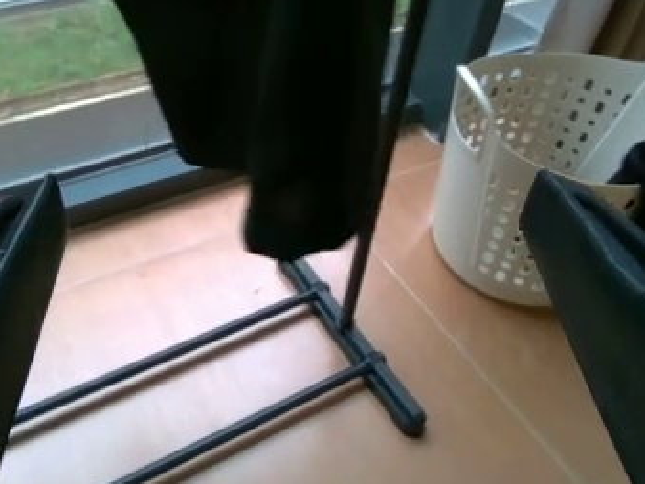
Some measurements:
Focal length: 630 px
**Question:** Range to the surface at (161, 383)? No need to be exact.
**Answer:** 0.96 m

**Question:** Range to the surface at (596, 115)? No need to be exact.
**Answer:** 1.24 m

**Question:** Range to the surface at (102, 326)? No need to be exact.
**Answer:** 1.00 m

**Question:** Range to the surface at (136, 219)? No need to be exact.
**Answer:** 1.20 m

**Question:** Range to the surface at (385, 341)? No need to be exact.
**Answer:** 1.08 m

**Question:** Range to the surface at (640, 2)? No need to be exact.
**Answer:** 1.33 m

